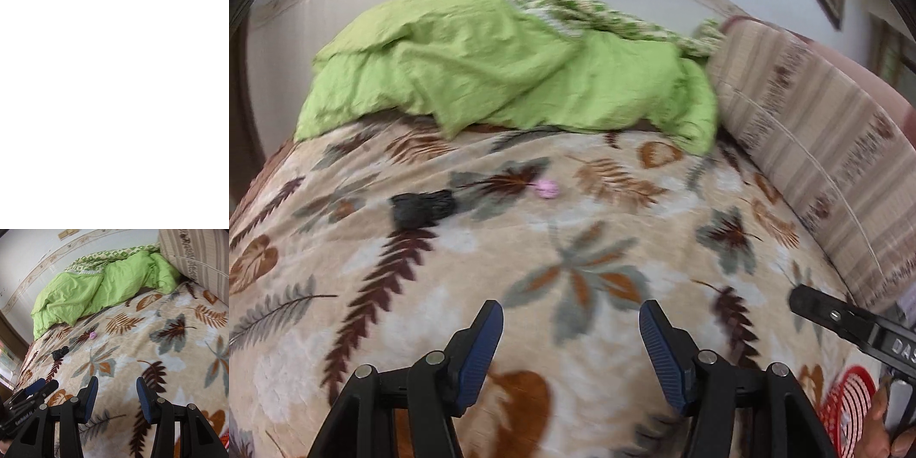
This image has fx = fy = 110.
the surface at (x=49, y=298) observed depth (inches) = 20.6
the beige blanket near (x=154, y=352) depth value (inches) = 10.5
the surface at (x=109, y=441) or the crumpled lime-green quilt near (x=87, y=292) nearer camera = surface at (x=109, y=441)
